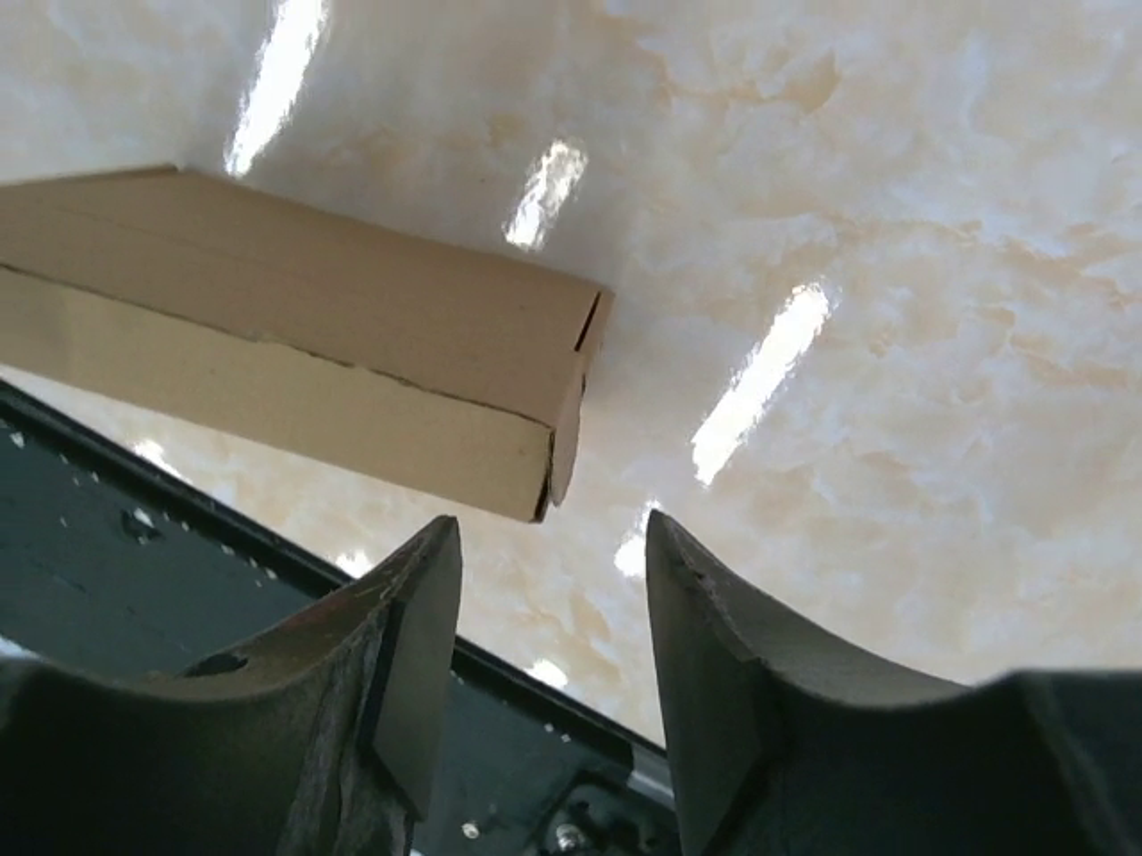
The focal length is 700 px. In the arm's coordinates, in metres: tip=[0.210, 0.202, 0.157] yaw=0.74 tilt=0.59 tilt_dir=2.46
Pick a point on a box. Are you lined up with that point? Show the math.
Box: pixel (422, 364)
Going straight down, the gripper lands at: (580, 427)
Offset right in the picture ≈ -0.042 m
Offset up in the picture ≈ 0.024 m
Picture right, in the arm's axes = (cos(yaw), sin(yaw)) = (cos(0.74), sin(0.74)) = (0.738, 0.674)
Picture up, in the arm's axes = (-sin(yaw), cos(yaw)) = (-0.674, 0.738)
Move = offset right · picture right + offset up · picture up = -0.042 · (0.738, 0.674) + 0.024 · (-0.674, 0.738) = (-0.047, -0.011) m
Goal = tip + move = (0.210, 0.202) + (-0.047, -0.011) = (0.163, 0.191) m
Length of the move = √((-0.047)² + (-0.011)²) = 0.048 m
Lined up (within 0.02 m)? 0.048 ≥ 0.02, so no
